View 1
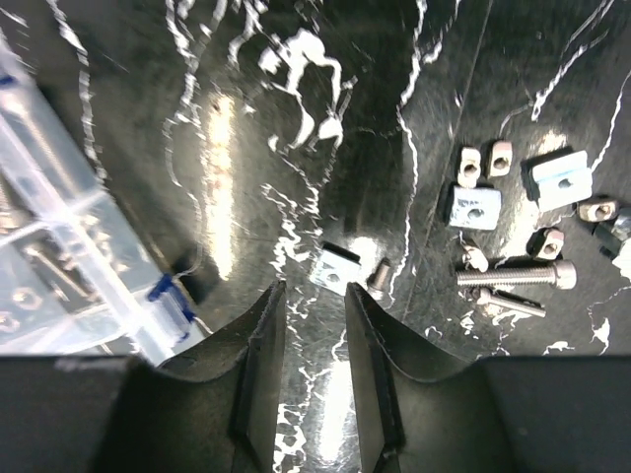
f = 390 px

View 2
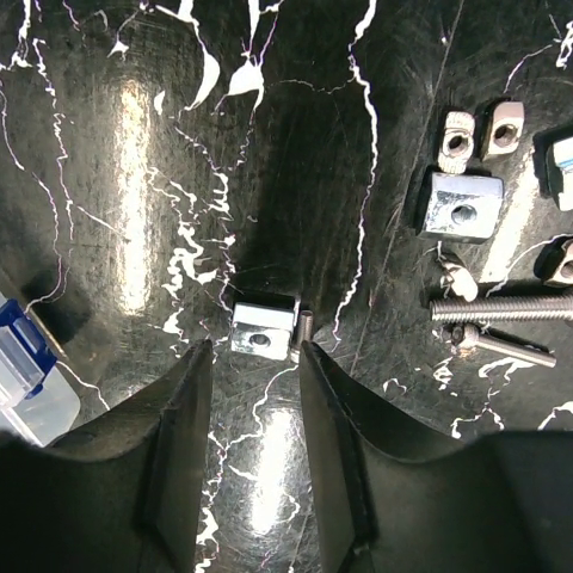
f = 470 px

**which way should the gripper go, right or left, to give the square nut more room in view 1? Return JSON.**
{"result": "left"}

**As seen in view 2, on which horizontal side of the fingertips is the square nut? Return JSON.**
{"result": "right"}

